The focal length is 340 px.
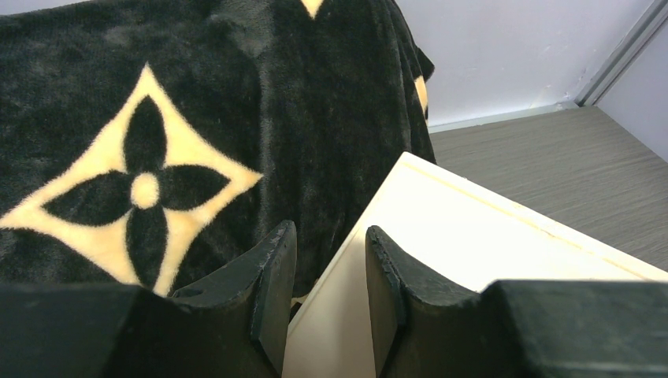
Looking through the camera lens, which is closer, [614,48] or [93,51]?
[93,51]

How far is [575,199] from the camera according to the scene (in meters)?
0.53

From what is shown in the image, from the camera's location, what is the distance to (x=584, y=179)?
21.89 inches

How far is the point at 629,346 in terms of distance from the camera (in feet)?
0.10

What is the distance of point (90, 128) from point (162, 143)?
0.04m

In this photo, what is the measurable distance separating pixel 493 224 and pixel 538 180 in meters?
0.47

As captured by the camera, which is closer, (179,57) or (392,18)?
(179,57)

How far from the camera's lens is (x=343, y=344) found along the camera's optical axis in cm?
13.1

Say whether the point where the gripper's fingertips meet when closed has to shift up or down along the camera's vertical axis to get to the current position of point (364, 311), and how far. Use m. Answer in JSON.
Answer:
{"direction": "down", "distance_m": 0.030}

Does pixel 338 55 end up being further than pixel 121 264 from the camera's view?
Yes

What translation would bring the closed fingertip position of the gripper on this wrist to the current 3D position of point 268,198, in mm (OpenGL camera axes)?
(-41, 13, -78)

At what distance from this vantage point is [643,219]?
0.51 meters

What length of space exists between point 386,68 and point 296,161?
10.8 cm

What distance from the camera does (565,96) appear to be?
0.68 m

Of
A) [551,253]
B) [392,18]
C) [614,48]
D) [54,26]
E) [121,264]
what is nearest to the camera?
[551,253]

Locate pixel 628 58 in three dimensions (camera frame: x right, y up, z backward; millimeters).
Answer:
(542, 244, -621)

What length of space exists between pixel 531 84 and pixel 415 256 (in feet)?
2.02

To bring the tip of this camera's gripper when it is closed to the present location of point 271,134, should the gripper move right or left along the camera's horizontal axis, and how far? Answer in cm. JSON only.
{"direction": "left", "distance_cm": 3.9}

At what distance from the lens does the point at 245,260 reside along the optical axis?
98 mm

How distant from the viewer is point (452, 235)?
0.490 feet

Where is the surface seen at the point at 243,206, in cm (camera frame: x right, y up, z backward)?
(-6.0, -1.0, -22.4)

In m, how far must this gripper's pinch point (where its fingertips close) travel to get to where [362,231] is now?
0.02

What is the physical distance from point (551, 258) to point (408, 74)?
0.20 m

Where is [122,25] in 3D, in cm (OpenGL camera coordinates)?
(-14.5, 11.4, -23.1)

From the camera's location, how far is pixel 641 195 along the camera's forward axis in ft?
1.79

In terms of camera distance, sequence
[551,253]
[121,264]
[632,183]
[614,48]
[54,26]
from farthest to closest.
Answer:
[614,48] → [632,183] → [54,26] → [121,264] → [551,253]

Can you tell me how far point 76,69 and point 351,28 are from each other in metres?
0.19
